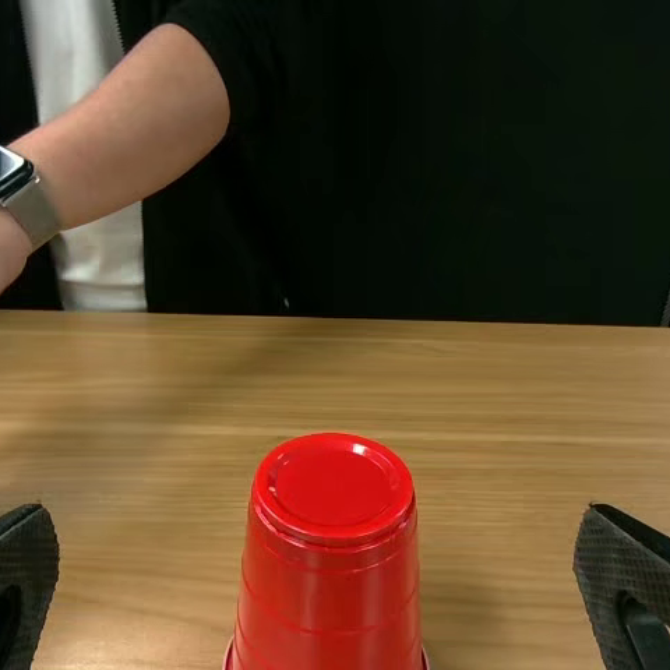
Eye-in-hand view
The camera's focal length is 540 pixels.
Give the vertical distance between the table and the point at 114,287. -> It's 23 mm up.
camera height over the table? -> The camera is at 258 mm.
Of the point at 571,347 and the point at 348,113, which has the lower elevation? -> It's the point at 571,347.
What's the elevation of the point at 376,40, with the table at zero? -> Its height is 294 mm.
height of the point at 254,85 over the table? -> Its height is 249 mm.
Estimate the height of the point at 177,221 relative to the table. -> It's 101 mm up.
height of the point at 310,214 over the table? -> Its height is 104 mm.
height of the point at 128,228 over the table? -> Its height is 94 mm.
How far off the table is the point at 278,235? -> It's 79 mm up.
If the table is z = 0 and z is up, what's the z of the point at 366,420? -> It's 0 mm up.
